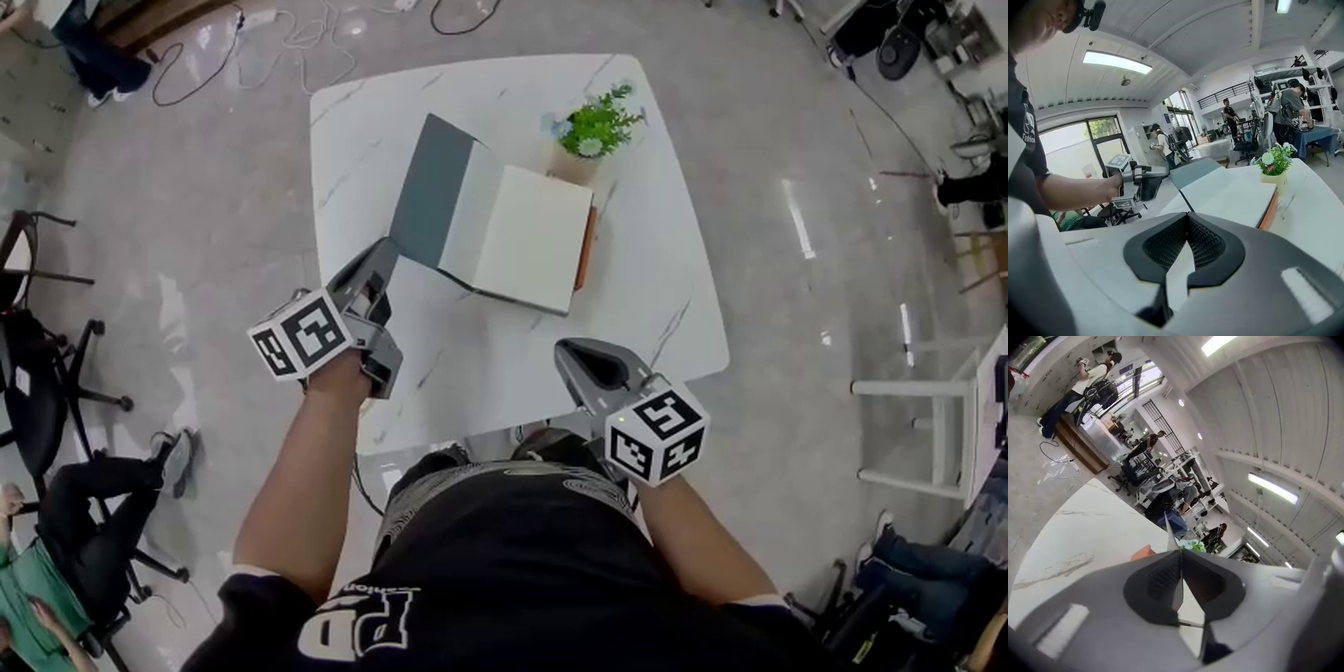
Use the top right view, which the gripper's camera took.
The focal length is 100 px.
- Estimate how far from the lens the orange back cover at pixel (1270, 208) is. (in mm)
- 159 millimetres
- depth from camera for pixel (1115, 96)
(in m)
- 2.242 metres
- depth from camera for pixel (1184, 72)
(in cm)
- 192.1 centimetres
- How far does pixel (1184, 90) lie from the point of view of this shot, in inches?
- 202.4 inches
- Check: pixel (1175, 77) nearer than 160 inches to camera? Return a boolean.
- True
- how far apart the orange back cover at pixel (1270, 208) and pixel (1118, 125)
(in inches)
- 145.0 inches
